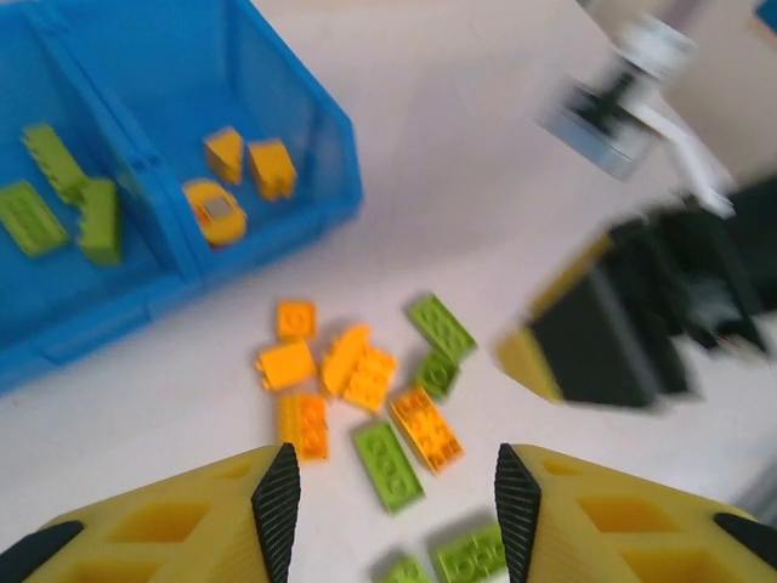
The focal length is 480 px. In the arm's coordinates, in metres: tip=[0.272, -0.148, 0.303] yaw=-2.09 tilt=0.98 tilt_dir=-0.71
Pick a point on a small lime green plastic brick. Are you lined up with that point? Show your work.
Small lime green plastic brick: pixel (28, 219)
Where the gripper would land, going straight down: (291, 530)
Offset right in the picture: about -0.226 m
Offset up in the picture: about 0.215 m
Picture right, in the arm's axes = (cos(yaw), sin(yaw)) = (cos(-2.09), sin(-2.09)) = (-0.496, -0.868)
Picture up, in the arm's axes = (-sin(yaw), cos(yaw)) = (0.868, -0.496)
Move = offset right * picture right + offset up * picture up = -0.226 * (-0.496, -0.868) + 0.215 * (0.868, -0.496) = (0.299, 0.090) m
New position = tip + move = (0.272, -0.148) + (0.299, 0.090) = (0.571, -0.058) m
Length of the move = sqrt(0.299^2 + 0.090^2) = 0.312 m
Lined up (within 0.02 m)? 0.312 >= 0.02, so no
